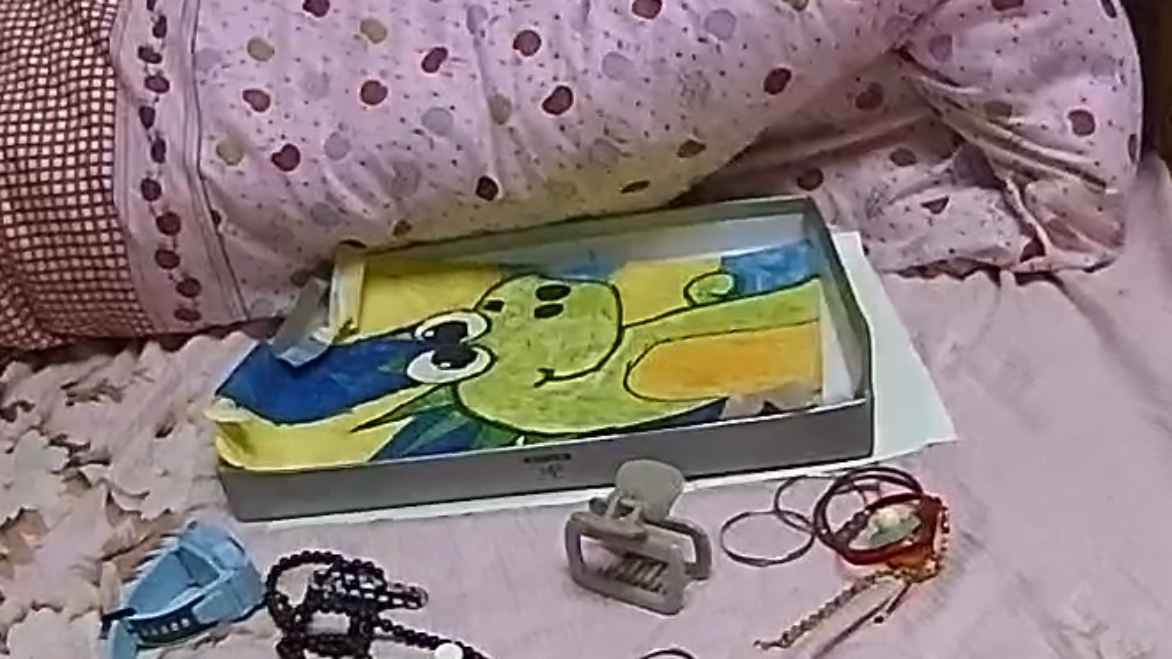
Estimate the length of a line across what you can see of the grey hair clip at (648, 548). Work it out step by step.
Real size ≈ 5.5 cm
Endpoints: (599, 498), (688, 590)
Apparent size = √((688 - 599)² + (590 - 498)²) = 128 px
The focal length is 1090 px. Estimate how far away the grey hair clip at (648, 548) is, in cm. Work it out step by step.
Depth = focal length · real size / apparent size = 1090 · 5.5 / 128 = 46.8 cm
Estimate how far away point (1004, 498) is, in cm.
49.0
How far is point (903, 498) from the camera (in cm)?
50.3
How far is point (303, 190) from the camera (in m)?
0.66
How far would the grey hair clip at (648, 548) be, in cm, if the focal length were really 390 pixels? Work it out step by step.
Depth = focal length · real size / apparent size = 390 · 5.5 / 128 = 16.8 cm
